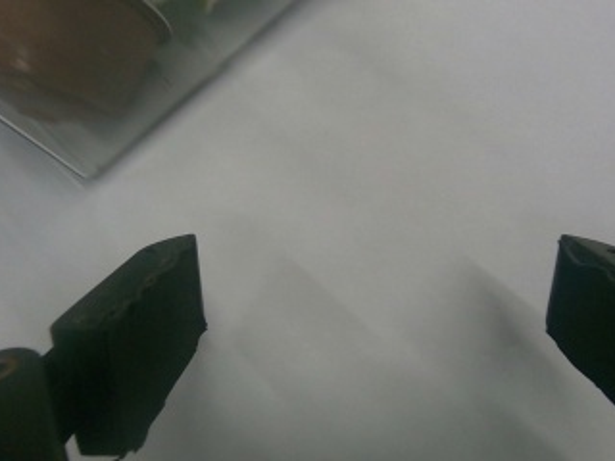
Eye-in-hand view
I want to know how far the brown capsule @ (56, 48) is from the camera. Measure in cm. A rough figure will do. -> approx. 10 centimetres
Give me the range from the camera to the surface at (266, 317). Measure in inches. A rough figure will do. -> approx. 4 inches
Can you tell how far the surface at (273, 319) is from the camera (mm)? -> approx. 112 millimetres
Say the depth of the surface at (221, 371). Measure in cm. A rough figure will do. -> approx. 11 centimetres
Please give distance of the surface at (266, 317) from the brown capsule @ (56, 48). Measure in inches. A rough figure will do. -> approx. 3 inches
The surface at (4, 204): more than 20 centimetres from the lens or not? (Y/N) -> N
